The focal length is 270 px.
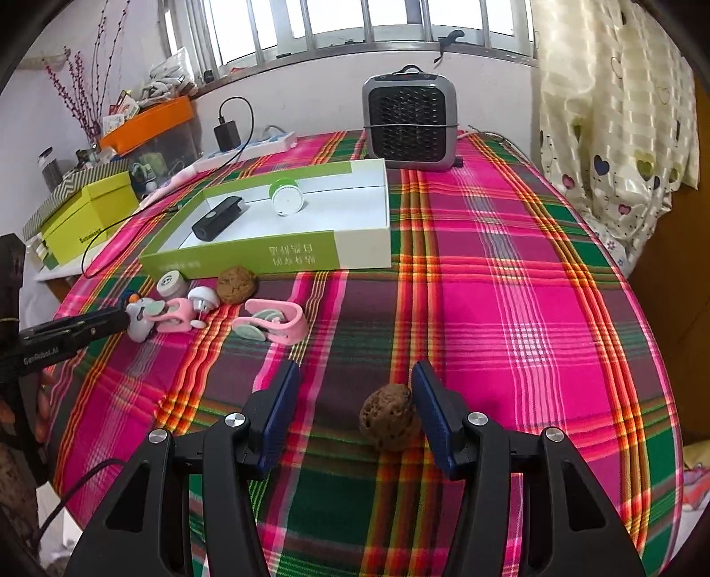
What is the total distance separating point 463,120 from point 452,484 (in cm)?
69.9

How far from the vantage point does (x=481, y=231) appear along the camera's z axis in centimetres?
21.9

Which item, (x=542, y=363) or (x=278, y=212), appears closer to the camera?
(x=542, y=363)

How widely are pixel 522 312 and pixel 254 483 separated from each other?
0.622 ft

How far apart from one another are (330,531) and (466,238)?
227 millimetres

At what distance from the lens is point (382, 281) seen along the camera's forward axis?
0.192 meters

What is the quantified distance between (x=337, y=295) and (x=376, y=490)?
0.126 meters

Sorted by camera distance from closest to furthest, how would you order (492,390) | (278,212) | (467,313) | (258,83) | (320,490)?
1. (320,490)
2. (492,390)
3. (467,313)
4. (278,212)
5. (258,83)

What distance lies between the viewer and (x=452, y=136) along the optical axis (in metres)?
0.271

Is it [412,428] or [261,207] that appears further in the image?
[261,207]

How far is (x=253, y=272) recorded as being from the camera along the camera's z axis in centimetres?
21.2

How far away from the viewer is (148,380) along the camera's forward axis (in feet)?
0.507

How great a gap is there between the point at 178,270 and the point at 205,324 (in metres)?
0.077

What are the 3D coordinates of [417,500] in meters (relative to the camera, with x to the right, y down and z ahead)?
(0.029, 0.091, 0.096)

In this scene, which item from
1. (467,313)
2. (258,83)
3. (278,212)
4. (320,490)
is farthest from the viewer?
(258,83)

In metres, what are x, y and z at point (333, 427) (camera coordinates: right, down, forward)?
(-0.010, 0.065, 0.127)

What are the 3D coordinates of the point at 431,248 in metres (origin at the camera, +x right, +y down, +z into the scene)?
(0.063, -0.039, 0.210)

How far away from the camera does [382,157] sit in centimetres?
31.5

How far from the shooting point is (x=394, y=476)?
10.5 centimetres

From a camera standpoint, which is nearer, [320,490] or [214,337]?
[320,490]

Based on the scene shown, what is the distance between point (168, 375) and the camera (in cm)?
15.7

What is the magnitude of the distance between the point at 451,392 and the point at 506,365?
0.069 m

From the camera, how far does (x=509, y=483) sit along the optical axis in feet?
0.157
